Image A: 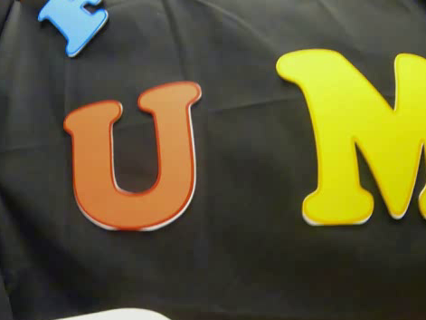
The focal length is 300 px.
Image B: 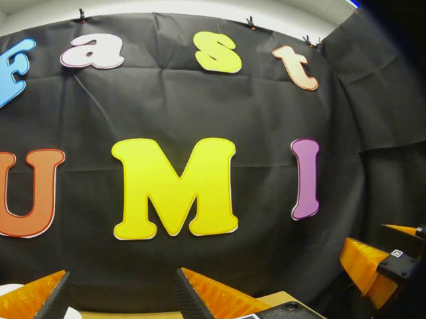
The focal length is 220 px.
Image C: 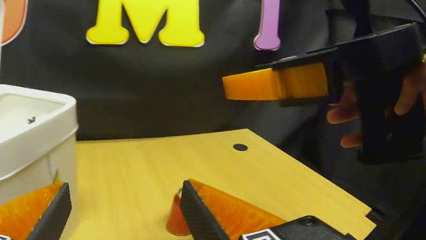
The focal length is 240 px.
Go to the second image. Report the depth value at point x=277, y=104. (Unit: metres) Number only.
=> 0.740
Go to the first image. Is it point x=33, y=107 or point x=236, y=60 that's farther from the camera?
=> point x=33, y=107
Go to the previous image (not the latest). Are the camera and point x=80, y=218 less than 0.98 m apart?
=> yes
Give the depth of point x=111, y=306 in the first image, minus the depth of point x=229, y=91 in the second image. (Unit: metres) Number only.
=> -0.196
